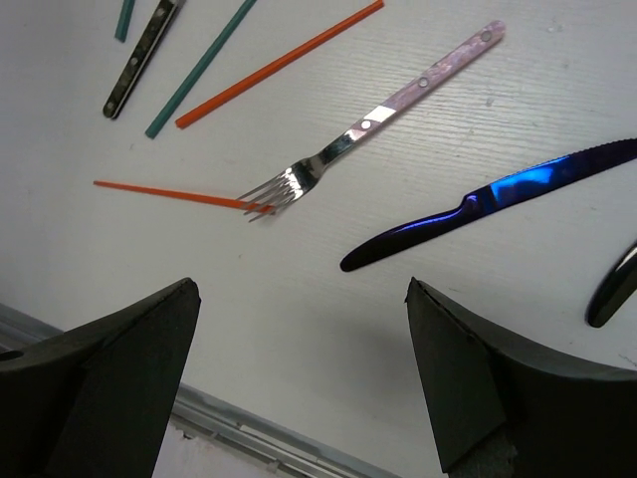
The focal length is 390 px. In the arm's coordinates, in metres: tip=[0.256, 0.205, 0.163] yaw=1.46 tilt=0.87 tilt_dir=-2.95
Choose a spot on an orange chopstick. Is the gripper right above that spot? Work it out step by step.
Orange chopstick: at (269, 70)
Spot straight below the gripper: (376, 254)
Error right in the image ≈ -0.084 m
Error up in the image ≈ 0.139 m
Image right, in the arm's axes = (cos(yaw), sin(yaw)) = (cos(1.46), sin(1.46)) = (0.111, 0.994)
Image up, in the arm's axes = (-sin(yaw), cos(yaw)) = (-0.994, 0.111)
Move = error right × image right + error up × image up = -0.084 × (0.111, 0.994) + 0.139 × (-0.994, 0.111) = (-0.147, -0.068) m
Goal = tip + move = (0.256, 0.205) + (-0.147, -0.068) = (0.109, 0.137) m
Distance to move = √((-0.147)² + (-0.068)²) = 0.162 m
Lined up (within 0.02 m)? 0.162 ≥ 0.02, so no
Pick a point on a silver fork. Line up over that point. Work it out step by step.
Silver fork: at (289, 186)
Spot straight below the gripper: (376, 254)
Error right in the image ≈ -0.070 m
Error up in the image ≈ 0.050 m
Image right, in the arm's axes = (cos(yaw), sin(yaw)) = (cos(1.46), sin(1.46)) = (0.111, 0.994)
Image up, in the arm's axes = (-sin(yaw), cos(yaw)) = (-0.994, 0.111)
Move = error right × image right + error up × image up = -0.070 × (0.111, 0.994) + 0.050 × (-0.994, 0.111) = (-0.057, -0.064) m
Goal = tip + move = (0.256, 0.205) + (-0.057, -0.064) = (0.199, 0.141) m
Distance to move = √((-0.057)² + (-0.064)²) = 0.086 m
Already lined up (within 0.02 m)? 0.086 ≥ 0.02, so no
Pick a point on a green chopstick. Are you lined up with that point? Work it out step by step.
Green chopstick: at (175, 100)
Spot straight below the gripper: (376, 254)
Error right in the image ≈ -0.171 m
Error up in the image ≈ 0.124 m
Image right, in the arm's axes = (cos(yaw), sin(yaw)) = (cos(1.46), sin(1.46)) = (0.111, 0.994)
Image up, in the arm's axes = (-sin(yaw), cos(yaw)) = (-0.994, 0.111)
Move = error right × image right + error up × image up = -0.171 × (0.111, 0.994) + 0.124 × (-0.994, 0.111) = (-0.142, -0.156) m
Goal = tip + move = (0.256, 0.205) + (-0.142, -0.156) = (0.114, 0.049) m
Distance to move = √((-0.142)² + (-0.156)²) = 0.211 m
Lined up (within 0.02 m)? 0.211 ≥ 0.02, so no
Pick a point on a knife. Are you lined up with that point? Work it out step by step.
Knife: at (562, 171)
Spot straight below the gripper: (376, 254)
Error right in the image ≈ 0.117 m
Error up in the image ≈ 0.056 m
Image right, in the arm's axes = (cos(yaw), sin(yaw)) = (cos(1.46), sin(1.46)) = (0.111, 0.994)
Image up, in the arm's axes = (-sin(yaw), cos(yaw)) = (-0.994, 0.111)
Move = error right × image right + error up × image up = 0.117 × (0.111, 0.994) + 0.056 × (-0.994, 0.111) = (-0.043, 0.123) m
Goal = tip + move = (0.256, 0.205) + (-0.043, 0.123) = (0.213, 0.328) m
Distance to move = √((-0.043)² + 0.123²) = 0.130 m
Lined up (within 0.02 m)? 0.130 ≥ 0.02, so no
